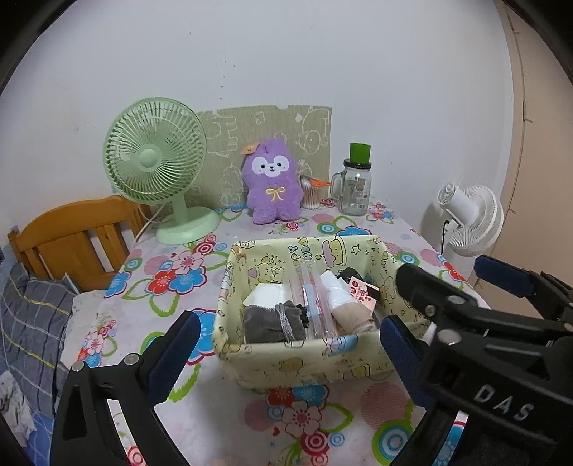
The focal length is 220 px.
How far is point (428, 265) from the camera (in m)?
0.38
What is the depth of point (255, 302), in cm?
23.8
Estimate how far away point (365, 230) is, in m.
0.49
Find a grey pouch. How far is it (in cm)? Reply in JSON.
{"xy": [272, 323], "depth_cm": 17.4}
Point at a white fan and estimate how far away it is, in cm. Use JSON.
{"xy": [469, 219], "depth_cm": 57.8}
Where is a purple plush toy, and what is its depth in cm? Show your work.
Pixel: (272, 186)
Opposite edges: (244, 185), (298, 177)
Apparent size = sqrt((298 - 244)^2 + (185 - 177)^2) = 55 px
True size: about 13.3 cm
Distance = focal length * true size / apparent size = 220 * 13.3 / 55 = 53.2 cm
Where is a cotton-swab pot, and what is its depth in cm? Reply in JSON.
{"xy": [311, 194], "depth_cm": 56.3}
